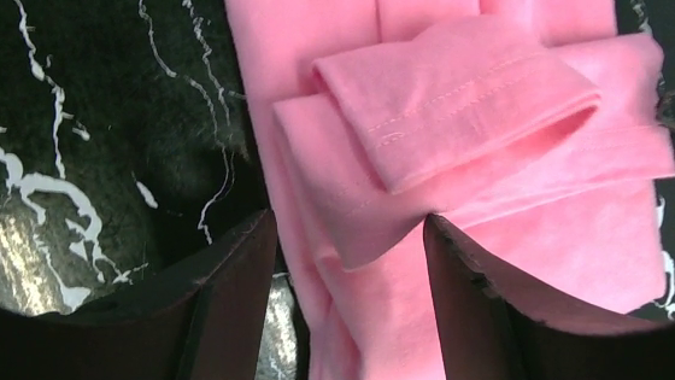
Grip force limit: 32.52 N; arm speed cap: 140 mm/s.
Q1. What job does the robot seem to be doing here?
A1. Folding or handling cloth

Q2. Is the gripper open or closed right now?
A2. The gripper is open, with a gap between its two fingers.

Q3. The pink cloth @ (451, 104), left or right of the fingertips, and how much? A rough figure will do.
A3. right by 3 cm

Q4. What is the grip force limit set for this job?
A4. The grip force limit is 32.52 N.

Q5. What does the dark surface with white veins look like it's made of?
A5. Marble or a marble-like material

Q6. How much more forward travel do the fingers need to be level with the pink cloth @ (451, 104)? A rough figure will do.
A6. 3 cm

